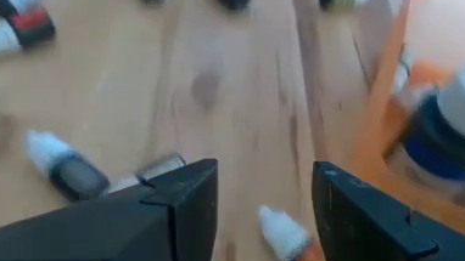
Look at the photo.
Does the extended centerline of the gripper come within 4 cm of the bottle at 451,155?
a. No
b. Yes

a. No

